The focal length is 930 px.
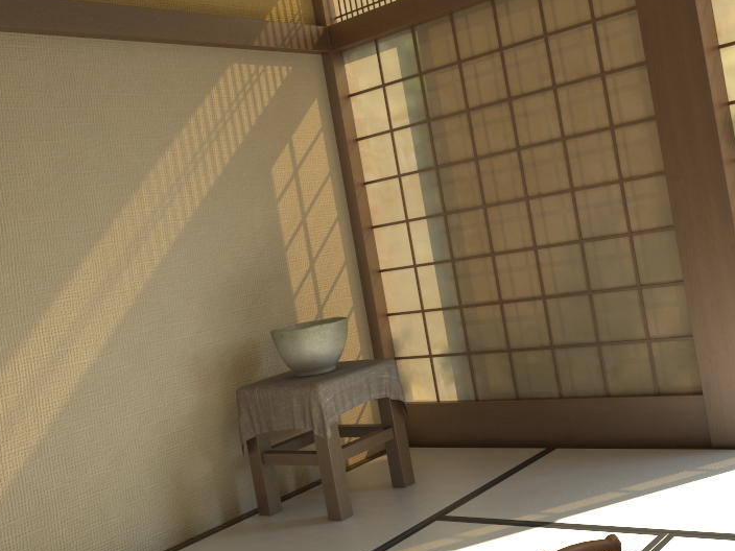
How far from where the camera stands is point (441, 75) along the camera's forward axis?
4.77 meters

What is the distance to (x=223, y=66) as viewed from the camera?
461cm

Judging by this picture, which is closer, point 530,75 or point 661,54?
point 661,54

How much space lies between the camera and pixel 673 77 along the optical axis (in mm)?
3880

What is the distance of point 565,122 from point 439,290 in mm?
1164

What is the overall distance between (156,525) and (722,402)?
2491mm

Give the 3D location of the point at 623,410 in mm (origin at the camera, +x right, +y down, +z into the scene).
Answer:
(1203, 634, 4311)

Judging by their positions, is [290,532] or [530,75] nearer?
[290,532]

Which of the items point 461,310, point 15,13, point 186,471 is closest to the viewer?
point 15,13

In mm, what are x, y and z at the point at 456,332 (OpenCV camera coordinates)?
(477, 302, 4933)

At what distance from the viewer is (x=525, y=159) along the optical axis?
14.8 ft

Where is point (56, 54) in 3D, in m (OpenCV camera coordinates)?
(-1.30, -0.93, 3.92)

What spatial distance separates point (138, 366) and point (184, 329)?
0.97 ft

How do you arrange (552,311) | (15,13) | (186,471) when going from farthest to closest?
(552,311) → (186,471) → (15,13)

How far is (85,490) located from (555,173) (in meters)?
2.52

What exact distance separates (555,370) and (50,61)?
8.91 feet

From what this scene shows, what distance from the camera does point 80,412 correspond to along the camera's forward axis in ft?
12.6

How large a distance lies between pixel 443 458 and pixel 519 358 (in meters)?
0.64

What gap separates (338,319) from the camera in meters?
4.38

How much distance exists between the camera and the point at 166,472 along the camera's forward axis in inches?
162

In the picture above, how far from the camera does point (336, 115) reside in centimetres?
514

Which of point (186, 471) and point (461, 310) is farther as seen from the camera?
point (461, 310)

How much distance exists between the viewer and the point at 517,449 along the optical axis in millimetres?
4607
